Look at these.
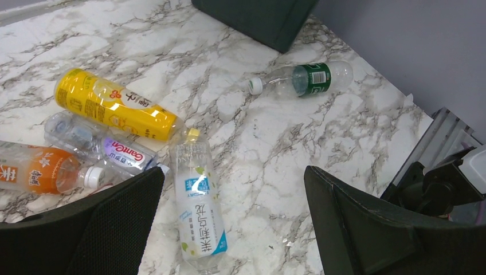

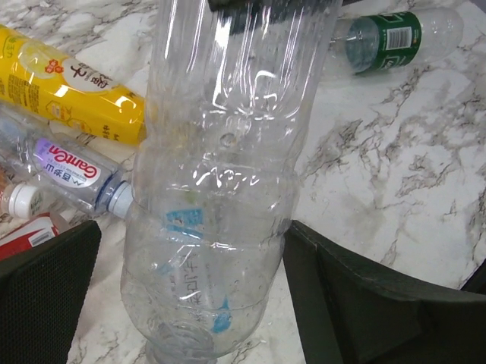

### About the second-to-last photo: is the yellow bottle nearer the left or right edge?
left

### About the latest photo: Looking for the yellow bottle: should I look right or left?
left

